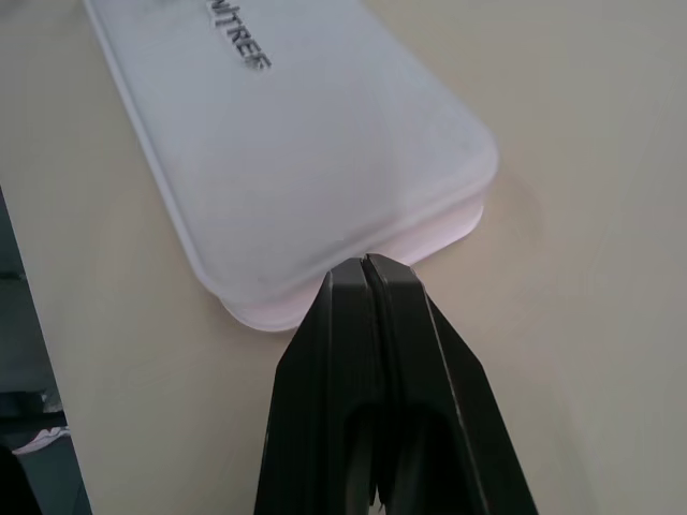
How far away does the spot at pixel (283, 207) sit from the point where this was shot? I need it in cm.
Roughly 10.9 cm.
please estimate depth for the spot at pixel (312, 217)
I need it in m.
Close to 0.107 m.
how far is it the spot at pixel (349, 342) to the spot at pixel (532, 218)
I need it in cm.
It comes to 8.6 cm.
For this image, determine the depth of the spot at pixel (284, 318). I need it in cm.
10.3 cm, roughly.
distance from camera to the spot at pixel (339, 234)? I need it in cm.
Looks like 10.4 cm.
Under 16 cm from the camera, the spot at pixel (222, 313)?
yep
